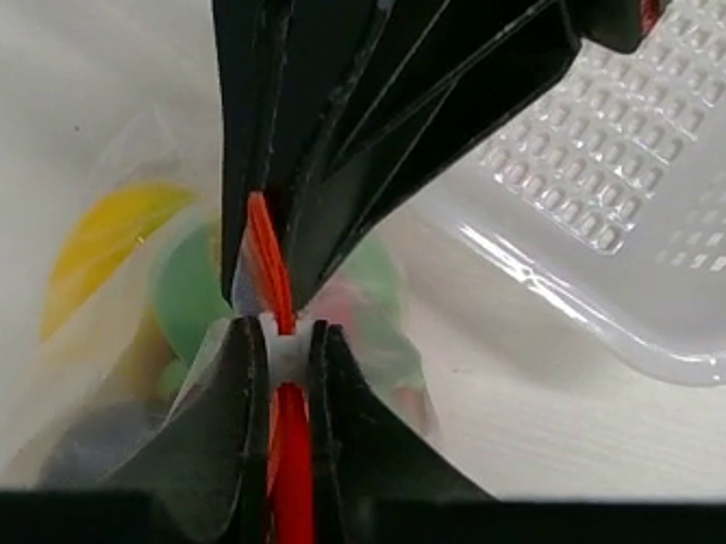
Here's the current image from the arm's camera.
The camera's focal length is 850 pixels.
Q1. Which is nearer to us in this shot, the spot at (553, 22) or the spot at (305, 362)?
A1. spot at (305, 362)

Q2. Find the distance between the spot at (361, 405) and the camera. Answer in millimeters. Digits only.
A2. 107

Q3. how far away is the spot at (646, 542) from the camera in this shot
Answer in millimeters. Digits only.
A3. 35

